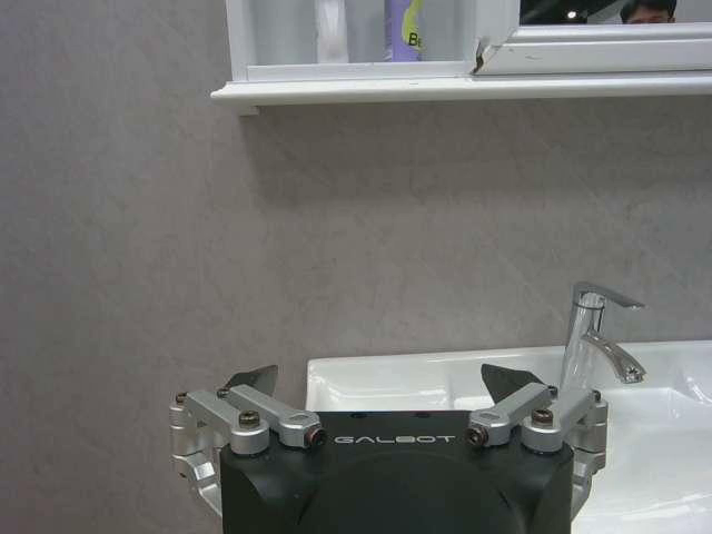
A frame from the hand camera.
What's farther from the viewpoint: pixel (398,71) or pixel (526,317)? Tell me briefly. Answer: The more distant is pixel (526,317).
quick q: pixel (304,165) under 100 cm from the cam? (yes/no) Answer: Yes
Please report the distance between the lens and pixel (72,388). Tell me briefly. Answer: Roughly 69 cm from the viewpoint.
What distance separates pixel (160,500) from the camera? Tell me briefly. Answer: Approximately 75 cm.
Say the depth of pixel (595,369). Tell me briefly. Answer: Around 69 cm.
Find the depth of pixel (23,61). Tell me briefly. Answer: Looks like 58 cm.
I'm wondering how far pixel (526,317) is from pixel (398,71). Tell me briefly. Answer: The distance is about 42 cm.
